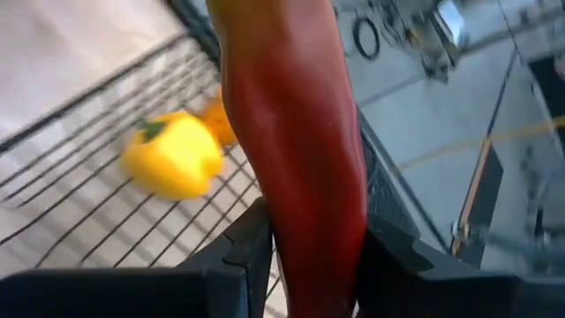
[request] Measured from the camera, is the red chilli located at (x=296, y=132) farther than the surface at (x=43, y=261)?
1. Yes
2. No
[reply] 2
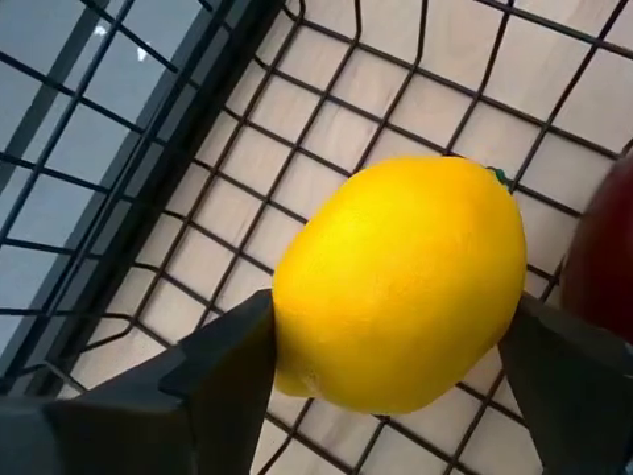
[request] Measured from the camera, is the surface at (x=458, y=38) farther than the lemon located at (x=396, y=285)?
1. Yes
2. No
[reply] 1
